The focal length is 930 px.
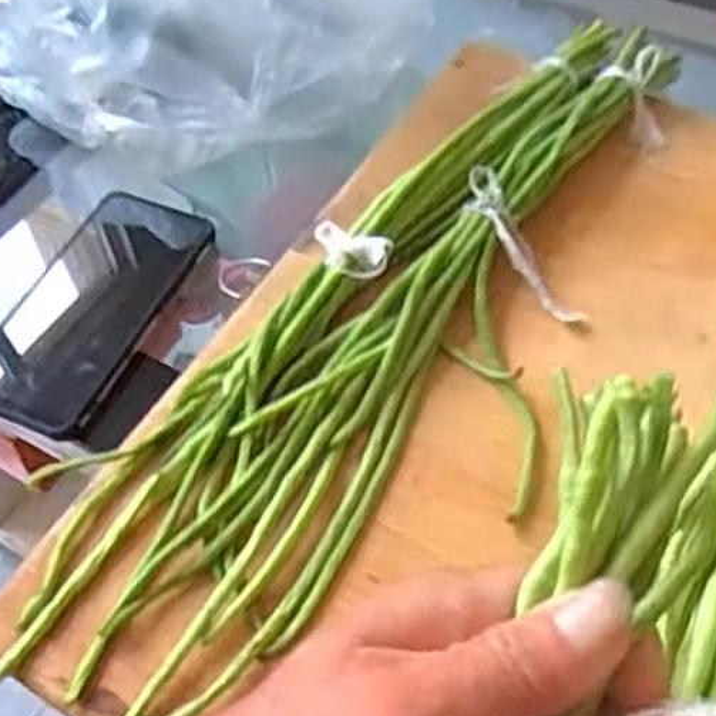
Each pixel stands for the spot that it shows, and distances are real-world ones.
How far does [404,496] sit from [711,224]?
250mm

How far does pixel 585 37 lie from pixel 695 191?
0.416 ft

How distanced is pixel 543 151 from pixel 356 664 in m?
0.38

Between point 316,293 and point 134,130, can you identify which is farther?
point 134,130

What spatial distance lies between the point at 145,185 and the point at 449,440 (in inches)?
13.59

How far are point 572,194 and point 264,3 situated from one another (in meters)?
0.22

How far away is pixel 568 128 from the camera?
0.55m

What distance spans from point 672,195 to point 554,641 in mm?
396

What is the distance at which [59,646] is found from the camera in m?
0.41

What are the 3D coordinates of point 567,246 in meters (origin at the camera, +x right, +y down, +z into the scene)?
(0.119, -0.063, 0.538)

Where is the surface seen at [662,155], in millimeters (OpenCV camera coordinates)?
(186, -124, 581)

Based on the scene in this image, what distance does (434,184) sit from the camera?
0.55 m

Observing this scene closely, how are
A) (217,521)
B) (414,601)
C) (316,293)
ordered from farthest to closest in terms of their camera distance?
(316,293) > (217,521) > (414,601)

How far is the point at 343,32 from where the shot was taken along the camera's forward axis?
599mm

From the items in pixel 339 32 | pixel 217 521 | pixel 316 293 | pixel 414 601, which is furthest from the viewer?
pixel 339 32

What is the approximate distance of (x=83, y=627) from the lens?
0.41 metres

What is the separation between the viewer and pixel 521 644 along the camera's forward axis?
0.23 m

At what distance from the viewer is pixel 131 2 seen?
0.55 meters

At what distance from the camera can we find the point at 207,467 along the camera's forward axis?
45.4 centimetres

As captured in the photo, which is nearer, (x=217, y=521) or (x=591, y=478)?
(x=591, y=478)

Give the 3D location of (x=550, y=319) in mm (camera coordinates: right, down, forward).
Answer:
(103, -20, 503)

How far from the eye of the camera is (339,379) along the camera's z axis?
0.47 m
